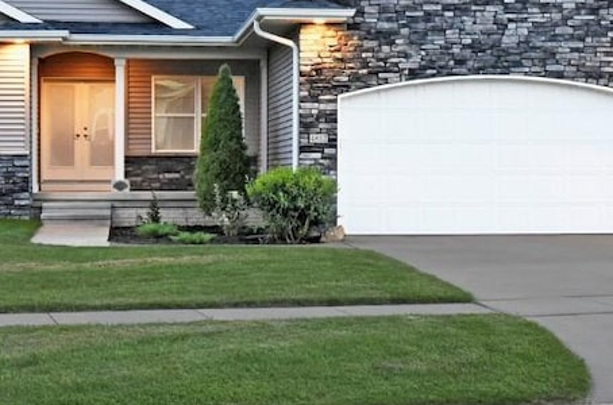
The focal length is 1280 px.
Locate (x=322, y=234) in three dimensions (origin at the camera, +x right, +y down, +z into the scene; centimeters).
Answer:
(24, 48, 1941)

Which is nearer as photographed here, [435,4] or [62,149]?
[435,4]

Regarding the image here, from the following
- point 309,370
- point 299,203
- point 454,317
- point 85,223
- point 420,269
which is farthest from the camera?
point 85,223

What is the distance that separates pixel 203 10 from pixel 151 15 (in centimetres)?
136

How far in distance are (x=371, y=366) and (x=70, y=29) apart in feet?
50.9

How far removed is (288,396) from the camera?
8.78m

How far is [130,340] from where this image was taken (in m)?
10.3

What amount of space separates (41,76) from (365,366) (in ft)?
57.4

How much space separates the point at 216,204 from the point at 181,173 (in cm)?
504

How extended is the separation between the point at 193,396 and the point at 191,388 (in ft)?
0.63

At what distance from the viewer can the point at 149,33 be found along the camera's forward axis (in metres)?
23.9

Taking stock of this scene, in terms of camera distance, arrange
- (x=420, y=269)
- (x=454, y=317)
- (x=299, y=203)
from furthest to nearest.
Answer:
(x=299, y=203), (x=420, y=269), (x=454, y=317)

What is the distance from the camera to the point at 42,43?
23708mm

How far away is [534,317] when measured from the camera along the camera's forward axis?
12.0 metres

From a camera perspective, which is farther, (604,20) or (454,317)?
(604,20)

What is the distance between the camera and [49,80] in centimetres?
2587

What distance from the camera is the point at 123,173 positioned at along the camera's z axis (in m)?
25.0

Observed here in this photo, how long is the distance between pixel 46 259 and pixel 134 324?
204 inches

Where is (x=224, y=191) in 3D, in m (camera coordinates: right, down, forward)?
(-1.33, -0.19, 20.74)

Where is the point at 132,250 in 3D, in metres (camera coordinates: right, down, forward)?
(-2.36, 0.65, 17.43)

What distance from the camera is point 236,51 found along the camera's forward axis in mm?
24461

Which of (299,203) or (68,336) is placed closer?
(68,336)

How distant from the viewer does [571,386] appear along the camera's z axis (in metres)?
9.39
